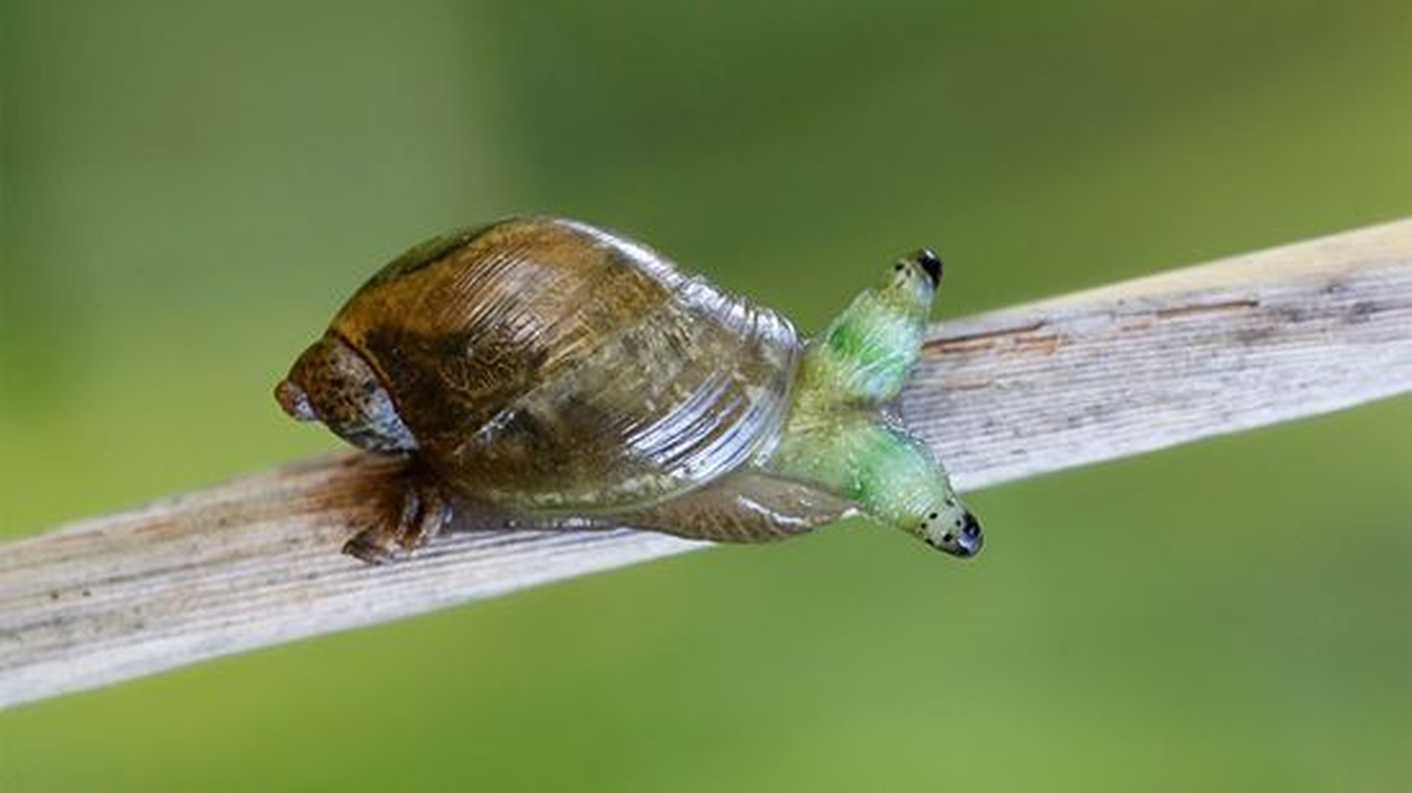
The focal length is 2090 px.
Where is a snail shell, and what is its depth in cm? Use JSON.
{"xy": [571, 368], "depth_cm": 5.6}
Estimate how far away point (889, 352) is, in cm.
6.0
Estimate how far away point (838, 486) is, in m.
0.059
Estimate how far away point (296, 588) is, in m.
0.062
